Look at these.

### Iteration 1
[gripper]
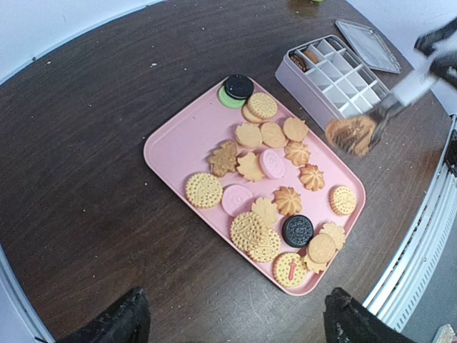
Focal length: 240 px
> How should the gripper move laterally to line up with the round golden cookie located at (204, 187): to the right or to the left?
left
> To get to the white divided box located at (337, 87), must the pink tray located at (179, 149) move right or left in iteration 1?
right

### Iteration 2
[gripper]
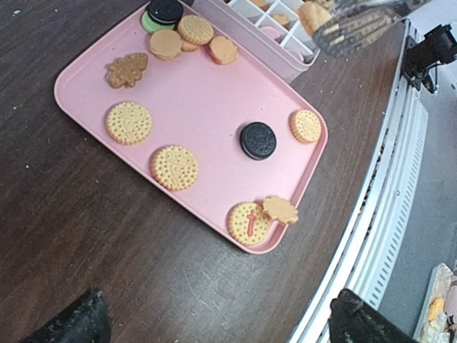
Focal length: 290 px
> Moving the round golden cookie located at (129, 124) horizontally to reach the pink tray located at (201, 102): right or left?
right
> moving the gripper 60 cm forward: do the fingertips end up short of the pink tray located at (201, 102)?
no
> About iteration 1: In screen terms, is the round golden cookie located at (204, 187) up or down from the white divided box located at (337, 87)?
down
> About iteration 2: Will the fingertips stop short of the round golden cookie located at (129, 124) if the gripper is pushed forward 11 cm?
yes
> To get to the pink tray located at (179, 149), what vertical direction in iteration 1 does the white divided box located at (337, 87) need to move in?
down
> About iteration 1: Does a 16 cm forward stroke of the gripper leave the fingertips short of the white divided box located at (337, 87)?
yes
